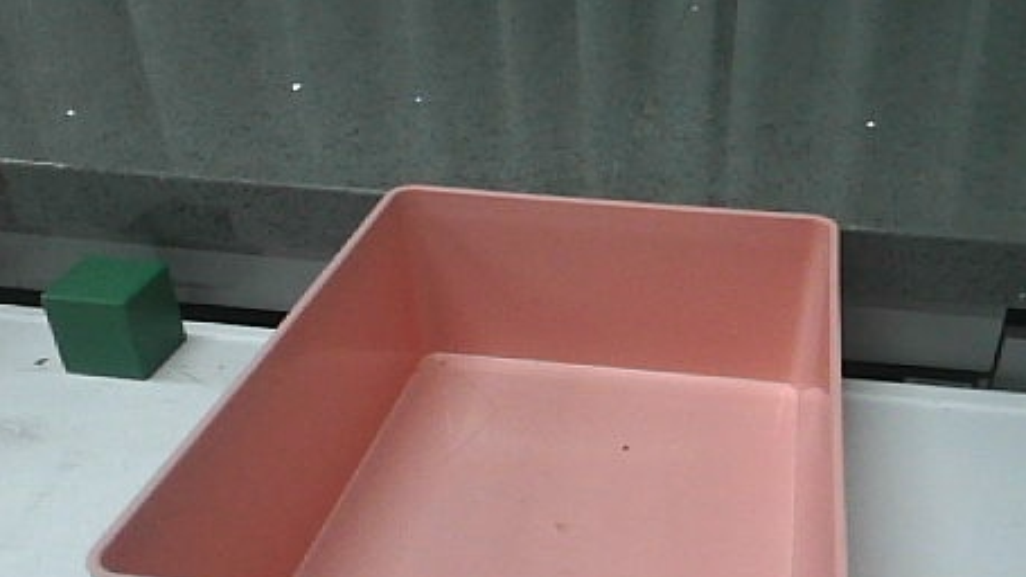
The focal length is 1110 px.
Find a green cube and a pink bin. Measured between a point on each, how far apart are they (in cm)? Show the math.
Green cube: pixel (113, 314), depth ≈ 60.0 cm
Pink bin: pixel (540, 427), depth ≈ 58.9 cm
Difference in the image plane ≈ 23.7 cm
Depth difference = 60.0 − 58.9 = 1.1 cm
Total distance = √(difference in the image plane² + depth difference²) = √(23.7² + 1.1²) = 23.7 cm
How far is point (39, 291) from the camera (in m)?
0.690
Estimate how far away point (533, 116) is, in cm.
72.2
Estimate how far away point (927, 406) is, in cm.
62.1
